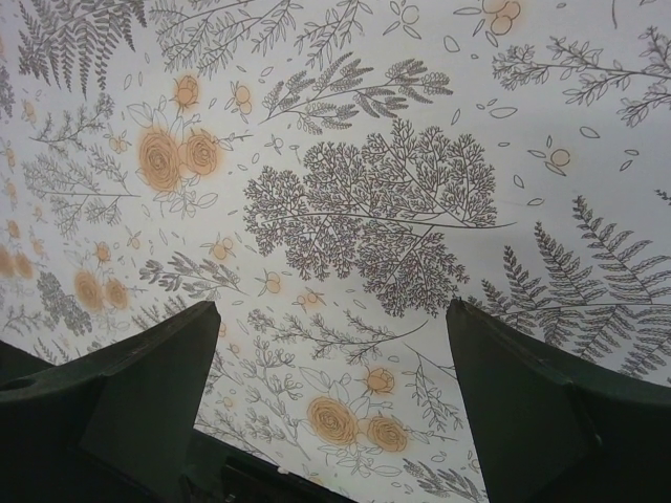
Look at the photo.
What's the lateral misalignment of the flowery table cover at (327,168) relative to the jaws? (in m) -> left: 0.004
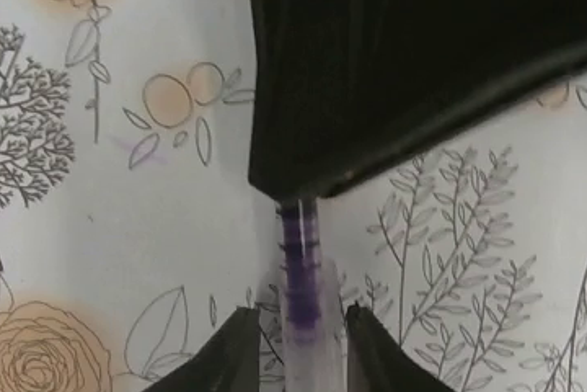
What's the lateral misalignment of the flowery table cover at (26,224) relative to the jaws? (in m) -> left: 0.068
